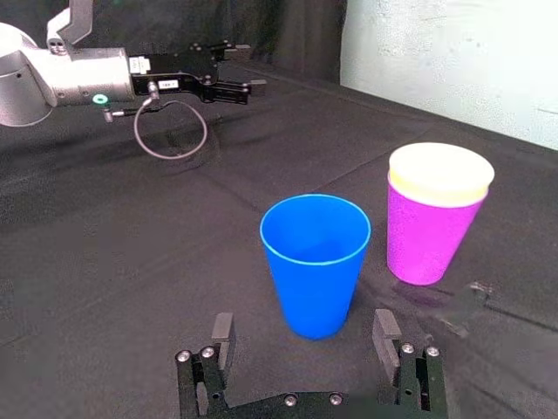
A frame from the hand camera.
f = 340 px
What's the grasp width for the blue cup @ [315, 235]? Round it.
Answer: Roughly 6 cm.
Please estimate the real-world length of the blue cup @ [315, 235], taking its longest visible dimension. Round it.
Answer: It comes to about 9 cm.
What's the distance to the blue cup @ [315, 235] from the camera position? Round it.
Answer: Looks like 24 cm.
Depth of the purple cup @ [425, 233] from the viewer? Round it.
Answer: The depth is 22 cm.
